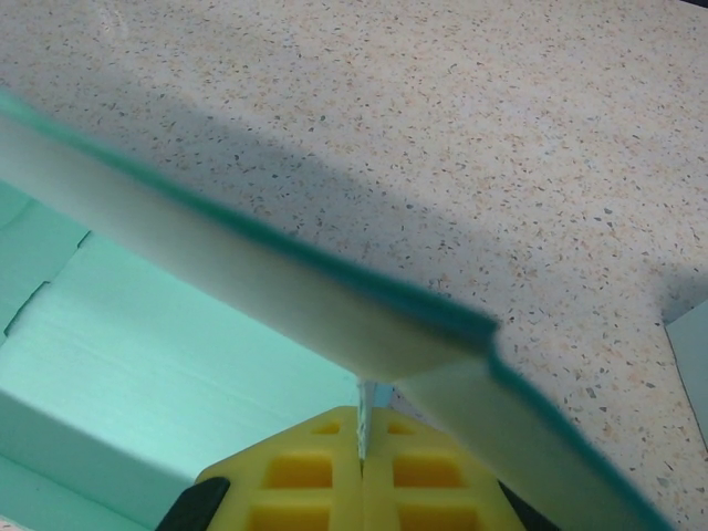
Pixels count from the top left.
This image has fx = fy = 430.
> Which lies at a shorter distance from the camera: the surface at (456, 116) or the surface at (562, 366)?
the surface at (562, 366)
> Which is nearest the camera out of the surface at (23, 285) and the surface at (625, 125)?
the surface at (23, 285)
> What's the z-distance of the surface at (22, 136) from the camera?
9.5in
> I'm checking: the surface at (414, 290) further than 4in from the camera? Return a boolean.
true
> What's the distance from my viewpoint to the surface at (345, 103)?
10.5in
> Work out how far the surface at (23, 285) is from the surface at (22, 136).
4.0in
> Find the real distance, not the image one, between the surface at (625, 125) and the surface at (562, 366).
6.9in
